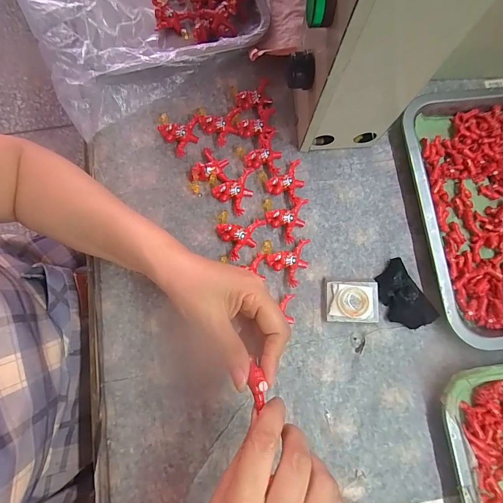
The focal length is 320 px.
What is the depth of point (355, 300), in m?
0.306
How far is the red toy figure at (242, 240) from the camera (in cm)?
32.9
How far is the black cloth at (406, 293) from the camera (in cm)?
31.9
